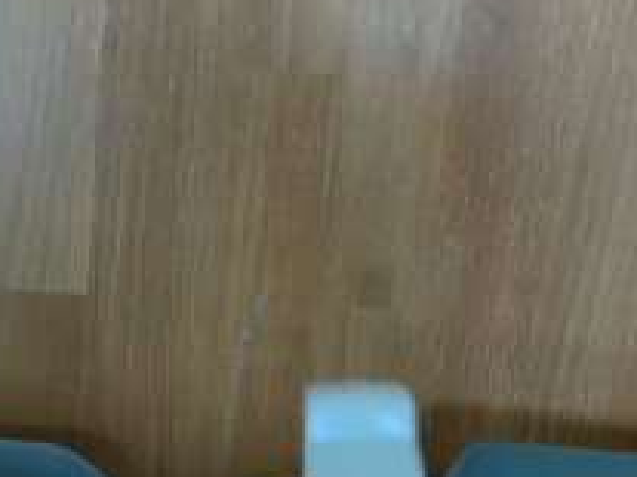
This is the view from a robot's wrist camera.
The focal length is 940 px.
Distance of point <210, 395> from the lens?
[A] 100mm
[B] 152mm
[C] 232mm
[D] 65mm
C
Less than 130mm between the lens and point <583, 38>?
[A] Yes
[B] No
B
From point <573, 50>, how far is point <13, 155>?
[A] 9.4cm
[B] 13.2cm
B
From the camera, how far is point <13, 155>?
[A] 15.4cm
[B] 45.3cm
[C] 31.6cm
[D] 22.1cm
D
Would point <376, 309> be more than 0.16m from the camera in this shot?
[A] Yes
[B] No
A
